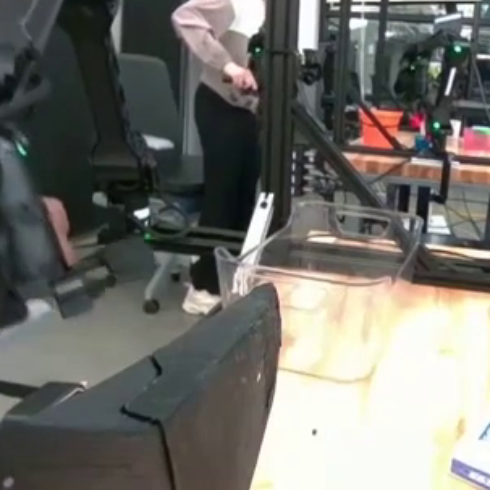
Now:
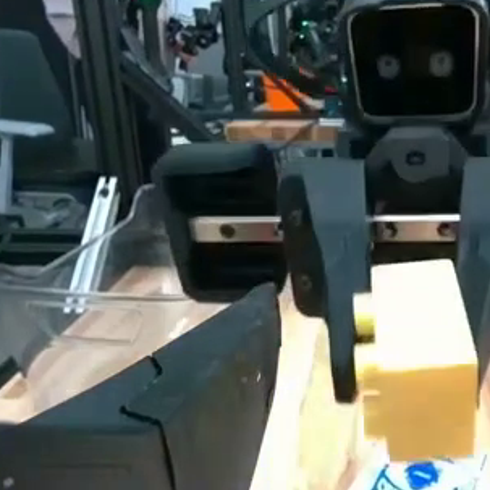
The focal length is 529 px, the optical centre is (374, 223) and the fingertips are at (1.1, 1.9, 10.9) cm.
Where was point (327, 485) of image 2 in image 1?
[448, 430]
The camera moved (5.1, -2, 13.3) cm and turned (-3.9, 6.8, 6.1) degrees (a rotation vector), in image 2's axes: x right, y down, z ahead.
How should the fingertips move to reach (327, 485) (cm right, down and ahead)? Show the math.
Match in image 1: (448, 430)
Lens distortion: small
Corrected for the turn = (448, 430) rotated by (3.9, -6.8, -6.1) degrees = (403, 382)
Shift in y = 382 - 485 = -103 px
Pixels from centre = 382 - 223 = 159 px
Depth = (focal length * move down - pixels from centre * move ahead) / shift = (529 * (-2) - 159 * 13.3) / (-103) = (-1058 - 2114.7) / (-103) = -3172.7 / (-103) = 30.8 cm
Right of the camera ~ -2.7 cm
Down from the camera ~ 15.4 cm
From the fingertips = (right, down, depth) - fingertips = (-2.7, 15.4, 30.8) - (1.1, 1.9, 10.9) = (-3.8, 13.5, 19.9) cm
Is that point where the fingertips would close? no
